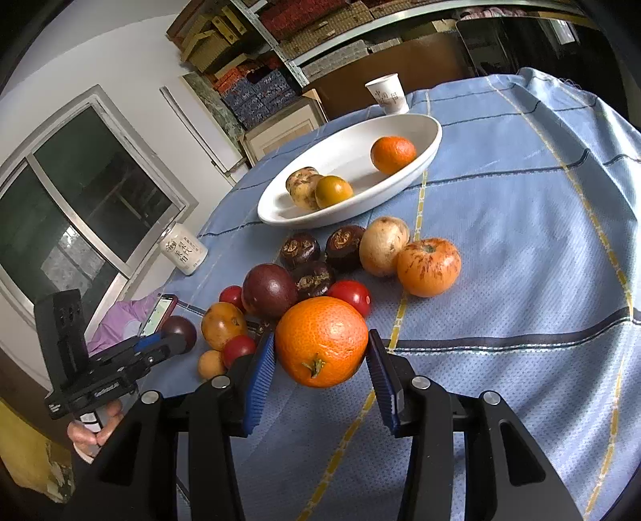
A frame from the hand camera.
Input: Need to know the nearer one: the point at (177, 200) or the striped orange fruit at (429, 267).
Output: striped orange fruit at (429, 267)
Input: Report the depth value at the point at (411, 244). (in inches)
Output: 5.7
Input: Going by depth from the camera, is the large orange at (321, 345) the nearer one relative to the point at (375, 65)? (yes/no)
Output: yes
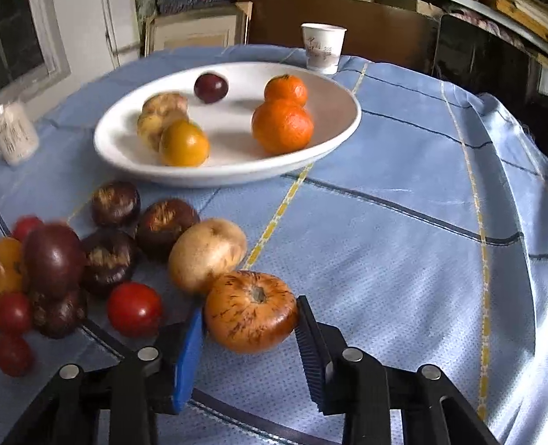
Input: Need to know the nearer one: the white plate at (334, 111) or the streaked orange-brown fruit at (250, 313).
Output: streaked orange-brown fruit
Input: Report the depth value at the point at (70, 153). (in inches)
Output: 10.0
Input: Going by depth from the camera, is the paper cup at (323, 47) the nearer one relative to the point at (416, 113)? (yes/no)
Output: no
